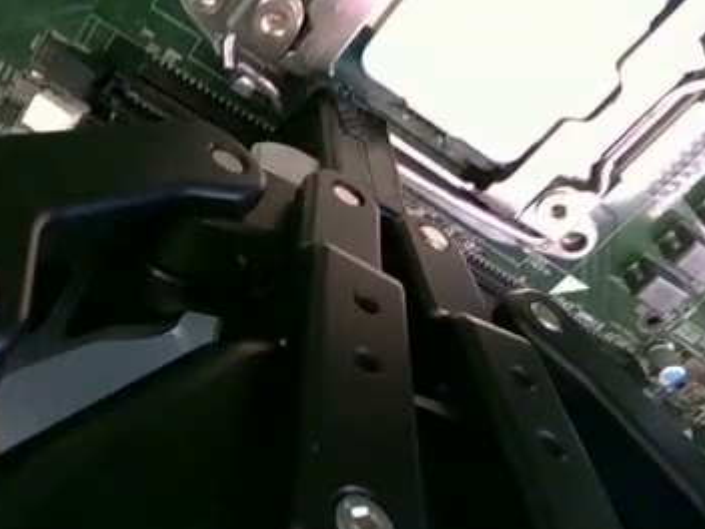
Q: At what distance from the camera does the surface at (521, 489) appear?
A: about 8.0 centimeters
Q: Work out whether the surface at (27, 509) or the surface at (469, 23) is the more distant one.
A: the surface at (469, 23)
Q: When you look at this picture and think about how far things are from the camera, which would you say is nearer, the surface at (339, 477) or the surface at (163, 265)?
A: the surface at (339, 477)
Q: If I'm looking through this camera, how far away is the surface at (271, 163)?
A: about 12.9 centimeters
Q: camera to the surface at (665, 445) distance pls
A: about 10.8 centimeters
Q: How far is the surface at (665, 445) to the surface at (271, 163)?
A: about 7.0 centimeters
